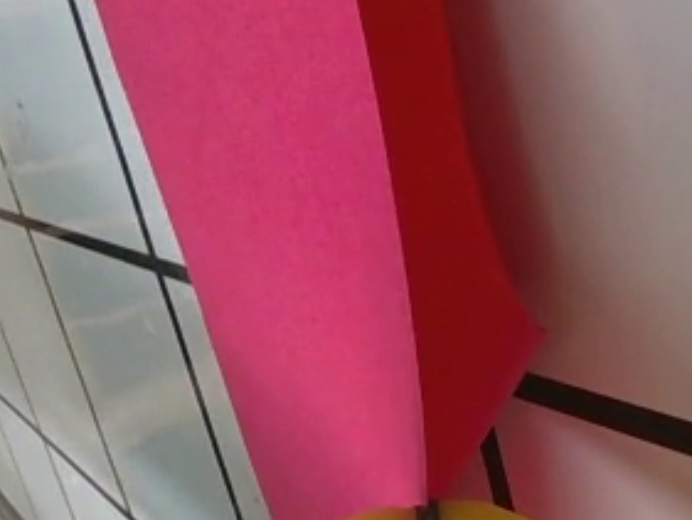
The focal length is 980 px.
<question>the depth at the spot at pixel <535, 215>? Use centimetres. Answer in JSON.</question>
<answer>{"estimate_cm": 9.7}</answer>
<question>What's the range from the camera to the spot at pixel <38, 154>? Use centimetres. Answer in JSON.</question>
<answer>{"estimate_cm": 24.6}</answer>
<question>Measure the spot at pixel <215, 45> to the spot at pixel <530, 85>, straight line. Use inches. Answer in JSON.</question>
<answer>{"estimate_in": 2.2}</answer>
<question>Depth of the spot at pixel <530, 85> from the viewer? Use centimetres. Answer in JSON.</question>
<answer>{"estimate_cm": 9.0}</answer>
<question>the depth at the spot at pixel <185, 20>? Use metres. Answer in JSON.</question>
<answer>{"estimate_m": 0.137}</answer>
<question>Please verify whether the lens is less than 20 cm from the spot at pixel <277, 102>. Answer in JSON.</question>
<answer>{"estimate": true}</answer>
